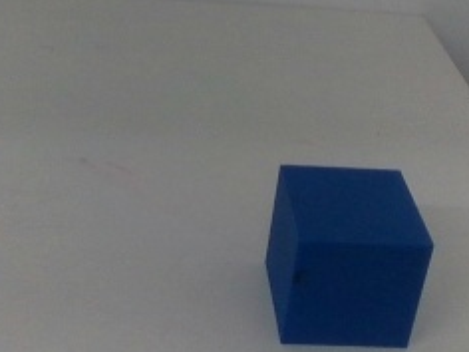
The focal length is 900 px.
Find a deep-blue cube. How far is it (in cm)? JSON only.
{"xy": [350, 243], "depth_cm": 31.9}
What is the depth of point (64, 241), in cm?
38.7
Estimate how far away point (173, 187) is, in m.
0.430
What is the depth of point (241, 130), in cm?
48.6
